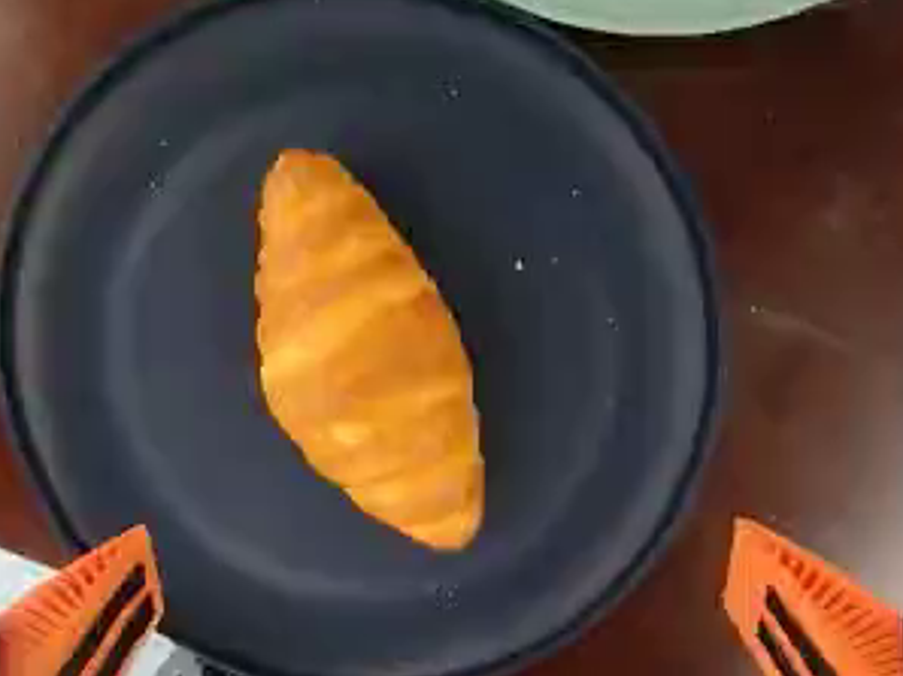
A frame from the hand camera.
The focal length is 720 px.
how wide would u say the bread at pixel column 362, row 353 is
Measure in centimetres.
approximately 6 centimetres
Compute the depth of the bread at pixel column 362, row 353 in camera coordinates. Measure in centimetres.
approximately 22 centimetres
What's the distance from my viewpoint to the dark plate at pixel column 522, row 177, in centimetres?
approximately 24 centimetres
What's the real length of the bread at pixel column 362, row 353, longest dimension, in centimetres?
approximately 12 centimetres
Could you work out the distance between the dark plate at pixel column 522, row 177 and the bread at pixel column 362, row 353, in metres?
approximately 0.08 metres
